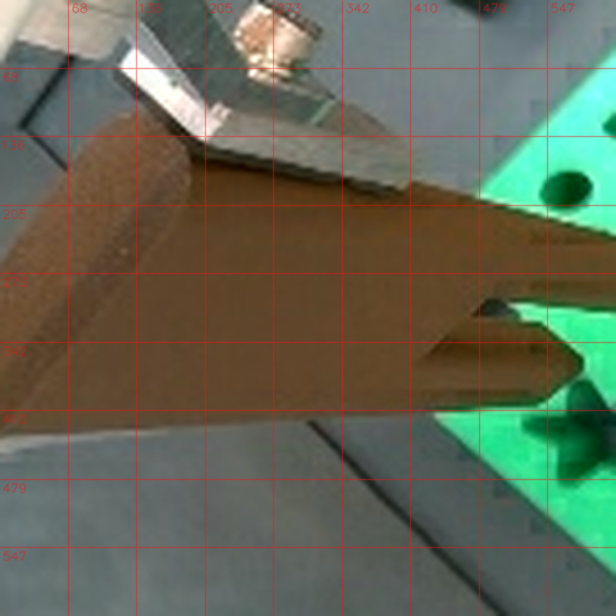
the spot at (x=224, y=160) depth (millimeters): 120
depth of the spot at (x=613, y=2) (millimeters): 399
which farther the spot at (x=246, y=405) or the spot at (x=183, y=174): spot at (x=246, y=405)
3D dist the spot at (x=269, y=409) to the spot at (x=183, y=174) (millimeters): 74
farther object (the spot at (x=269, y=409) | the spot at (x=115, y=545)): spot at (x=115, y=545)
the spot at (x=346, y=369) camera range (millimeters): 174
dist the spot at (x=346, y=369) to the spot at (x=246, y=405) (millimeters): 21
